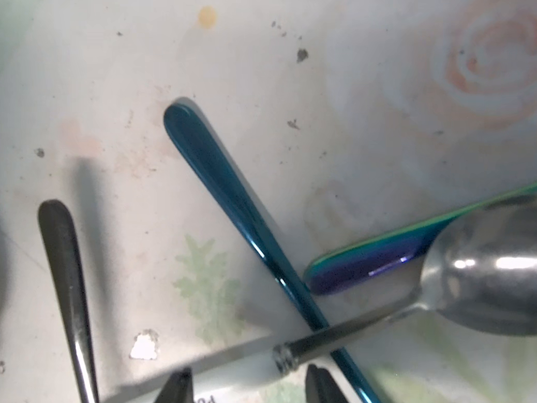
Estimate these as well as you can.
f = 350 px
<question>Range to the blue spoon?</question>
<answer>0.115 meters</answer>
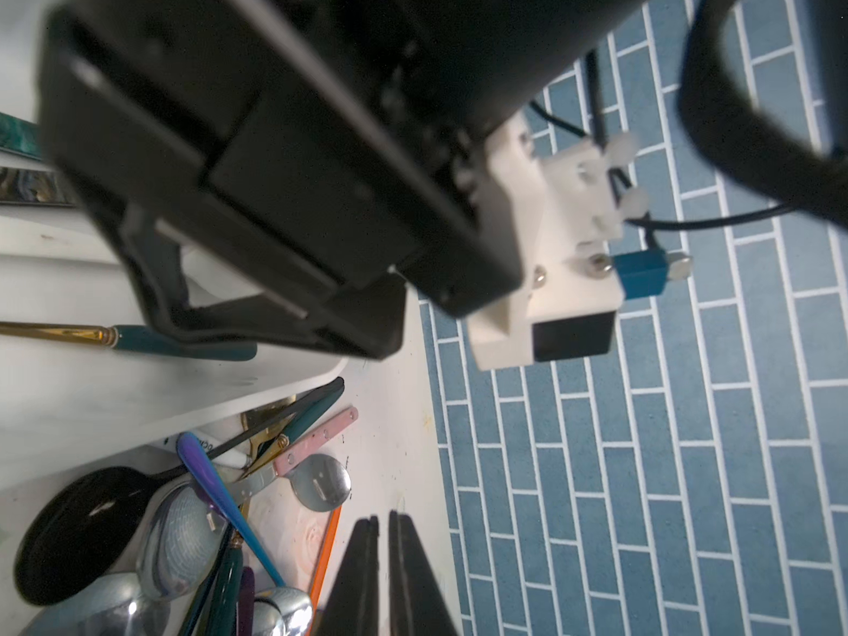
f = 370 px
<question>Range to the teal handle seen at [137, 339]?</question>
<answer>0.174 meters</answer>
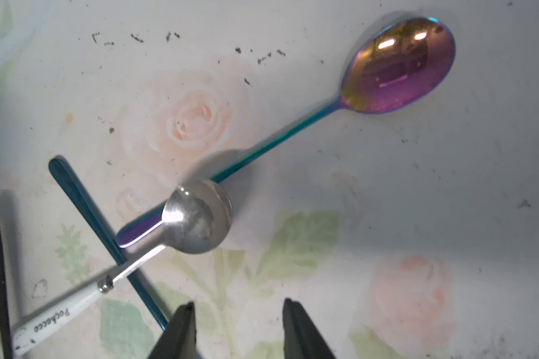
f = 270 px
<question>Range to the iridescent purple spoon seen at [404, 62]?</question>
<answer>0.141 meters</answer>
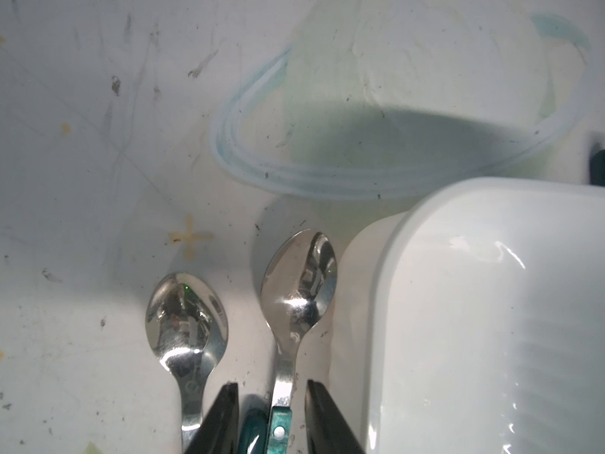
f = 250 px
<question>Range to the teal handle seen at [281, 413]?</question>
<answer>0.148 meters</answer>
